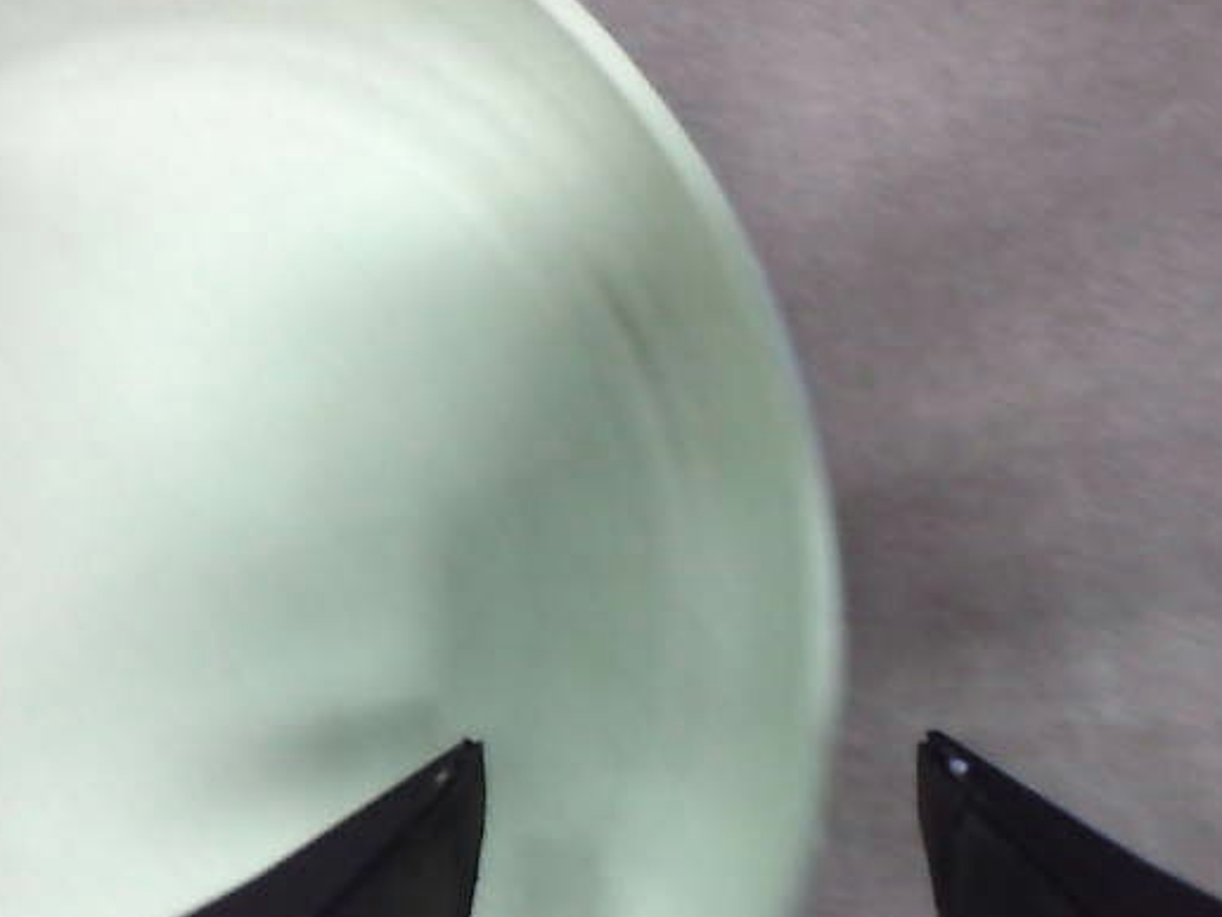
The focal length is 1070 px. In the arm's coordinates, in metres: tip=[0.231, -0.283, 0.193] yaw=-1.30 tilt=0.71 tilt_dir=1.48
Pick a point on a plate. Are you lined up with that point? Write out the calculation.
Plate: at (285, 460)
Going straight down, the gripper lands at: (817, 725)
Error right in the image ≈ -0.081 m
Error up in the image ≈ 0.037 m
Image right, in the arm's axes = (cos(yaw), sin(yaw)) = (cos(-1.30), sin(-1.30)) = (0.267, -0.964)
Image up, in the arm's axes = (-sin(yaw), cos(yaw)) = (0.964, 0.267)
Move = error right × image right + error up × image up = -0.081 × (0.267, -0.964) + 0.037 × (0.964, 0.267) = (0.014, 0.088) m
New position = tip + move = (0.231, -0.283) + (0.014, 0.088) = (0.245, -0.195) m
Length of the move = √(0.014² + 0.088²) = 0.089 m
Lined up (within 0.02 m)? 0.089 ≥ 0.02, so no
